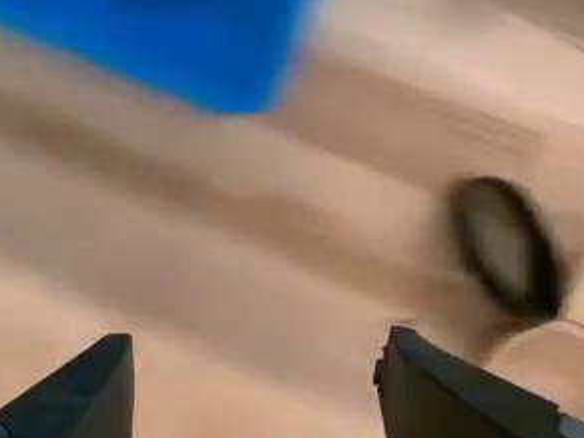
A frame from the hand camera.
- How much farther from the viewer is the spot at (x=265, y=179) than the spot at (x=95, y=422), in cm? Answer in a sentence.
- The depth of the spot at (x=265, y=179) exceeds that of the spot at (x=95, y=422) by 16.7 centimeters.
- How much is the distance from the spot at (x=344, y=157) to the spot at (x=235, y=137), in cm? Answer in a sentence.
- The vector from the spot at (x=344, y=157) to the spot at (x=235, y=137) has a length of 4.0 centimeters.
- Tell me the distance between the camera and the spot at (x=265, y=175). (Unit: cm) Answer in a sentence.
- Along the camera's viewing axis, the spot at (x=265, y=175) is 24.2 centimeters out.
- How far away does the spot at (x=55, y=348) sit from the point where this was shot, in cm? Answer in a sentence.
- The spot at (x=55, y=348) has a depth from the camera of 23.3 centimeters.
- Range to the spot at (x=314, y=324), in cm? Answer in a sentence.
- The spot at (x=314, y=324) sits 24.1 centimeters from the camera.
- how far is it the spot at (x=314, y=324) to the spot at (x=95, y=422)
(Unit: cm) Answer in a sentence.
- The direct distance between the spot at (x=314, y=324) and the spot at (x=95, y=422) works out to 16.9 centimeters.
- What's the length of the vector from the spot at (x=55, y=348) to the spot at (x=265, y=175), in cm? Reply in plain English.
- Straight-line distance, the spot at (x=55, y=348) to the spot at (x=265, y=175): 10.1 centimeters.
